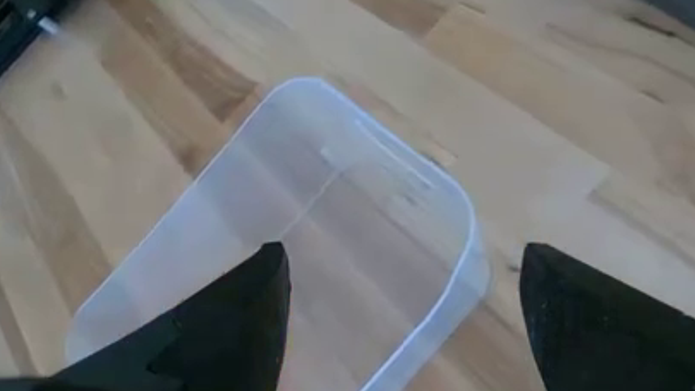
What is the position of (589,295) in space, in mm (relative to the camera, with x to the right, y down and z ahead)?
(35, 15, 81)

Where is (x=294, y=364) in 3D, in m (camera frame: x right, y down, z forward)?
(-0.031, 0.097, 0.324)

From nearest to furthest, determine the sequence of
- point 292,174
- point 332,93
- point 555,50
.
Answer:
point 332,93
point 555,50
point 292,174

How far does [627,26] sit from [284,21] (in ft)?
0.798

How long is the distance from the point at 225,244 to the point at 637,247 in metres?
0.242

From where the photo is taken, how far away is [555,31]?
12.86 inches

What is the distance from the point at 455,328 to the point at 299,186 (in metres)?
0.138

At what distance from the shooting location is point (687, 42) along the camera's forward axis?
292mm

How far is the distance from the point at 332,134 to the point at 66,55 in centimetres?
34.1

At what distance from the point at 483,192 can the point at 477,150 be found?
2.7 cm

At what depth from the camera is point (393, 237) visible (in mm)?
325

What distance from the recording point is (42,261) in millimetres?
447

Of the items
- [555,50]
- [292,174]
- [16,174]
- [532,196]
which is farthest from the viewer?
[16,174]

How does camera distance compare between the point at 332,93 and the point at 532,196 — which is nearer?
the point at 332,93

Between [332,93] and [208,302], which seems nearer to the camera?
[208,302]

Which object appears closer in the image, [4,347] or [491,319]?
[491,319]

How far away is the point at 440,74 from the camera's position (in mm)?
351

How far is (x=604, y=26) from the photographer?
0.315m

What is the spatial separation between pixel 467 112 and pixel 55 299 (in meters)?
0.334

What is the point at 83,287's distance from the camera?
1.370 ft

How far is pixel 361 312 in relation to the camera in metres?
0.317

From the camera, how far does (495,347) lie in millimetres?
281

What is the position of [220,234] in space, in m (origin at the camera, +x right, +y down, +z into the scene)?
(-0.078, 0.024, 0.344)
